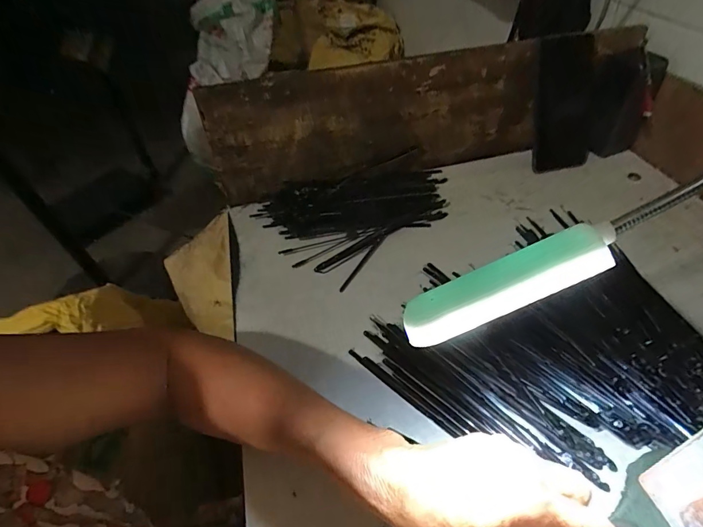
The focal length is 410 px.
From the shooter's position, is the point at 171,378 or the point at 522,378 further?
the point at 522,378

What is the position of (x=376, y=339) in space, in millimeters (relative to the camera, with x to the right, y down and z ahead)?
(24, 74, 398)

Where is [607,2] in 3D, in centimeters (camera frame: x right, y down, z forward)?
(38.1, -39.0, 61.1)

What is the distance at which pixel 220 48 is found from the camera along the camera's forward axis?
1686 millimetres

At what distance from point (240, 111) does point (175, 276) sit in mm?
465

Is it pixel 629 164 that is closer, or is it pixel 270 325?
pixel 270 325

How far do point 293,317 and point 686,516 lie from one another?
33.7 centimetres

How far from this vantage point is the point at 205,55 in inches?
67.69

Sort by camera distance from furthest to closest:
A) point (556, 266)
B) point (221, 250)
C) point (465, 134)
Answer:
point (221, 250)
point (465, 134)
point (556, 266)

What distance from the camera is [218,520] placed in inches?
18.16

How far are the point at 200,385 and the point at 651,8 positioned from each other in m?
0.725

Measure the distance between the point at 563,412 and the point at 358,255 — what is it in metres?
0.258

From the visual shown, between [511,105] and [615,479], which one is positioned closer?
[615,479]

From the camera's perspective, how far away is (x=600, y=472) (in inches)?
12.07

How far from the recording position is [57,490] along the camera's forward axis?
0.222m

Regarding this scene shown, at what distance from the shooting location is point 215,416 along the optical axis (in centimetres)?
28.1

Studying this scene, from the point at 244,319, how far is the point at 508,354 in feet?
0.863

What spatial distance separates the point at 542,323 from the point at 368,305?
165 mm

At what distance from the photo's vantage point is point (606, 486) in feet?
0.979

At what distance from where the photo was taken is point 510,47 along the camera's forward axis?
1.691ft

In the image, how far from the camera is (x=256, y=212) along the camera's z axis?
0.543 m

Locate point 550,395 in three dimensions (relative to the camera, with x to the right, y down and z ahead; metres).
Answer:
(0.168, 0.111, 0.345)

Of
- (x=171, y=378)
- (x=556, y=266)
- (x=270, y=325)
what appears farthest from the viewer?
(x=270, y=325)
